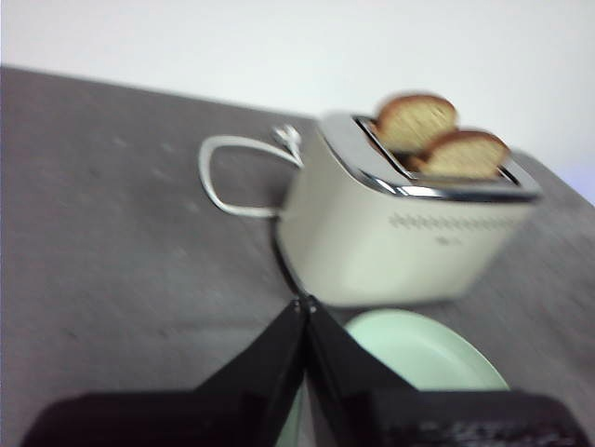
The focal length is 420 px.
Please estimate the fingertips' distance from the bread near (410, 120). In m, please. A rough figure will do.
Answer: around 0.36 metres
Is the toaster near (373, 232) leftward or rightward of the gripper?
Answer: right
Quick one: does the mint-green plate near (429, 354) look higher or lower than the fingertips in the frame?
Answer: lower
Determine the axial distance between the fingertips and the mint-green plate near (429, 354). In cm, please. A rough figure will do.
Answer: around 27 centimetres
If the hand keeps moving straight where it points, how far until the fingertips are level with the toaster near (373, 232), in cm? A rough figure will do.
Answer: around 25 centimetres
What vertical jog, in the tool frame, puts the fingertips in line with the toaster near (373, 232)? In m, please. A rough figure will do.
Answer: 0.07 metres down
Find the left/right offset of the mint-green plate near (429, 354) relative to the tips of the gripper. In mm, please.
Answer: 137 millimetres right
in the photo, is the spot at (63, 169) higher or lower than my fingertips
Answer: higher
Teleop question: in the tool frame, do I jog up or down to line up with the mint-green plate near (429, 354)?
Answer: down
